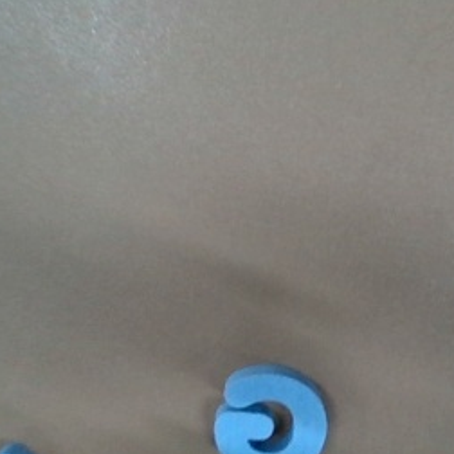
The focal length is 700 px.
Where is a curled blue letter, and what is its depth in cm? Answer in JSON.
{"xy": [271, 418], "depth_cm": 20.5}
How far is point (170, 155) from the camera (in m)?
0.194
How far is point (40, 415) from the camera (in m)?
0.208
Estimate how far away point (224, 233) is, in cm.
19.8
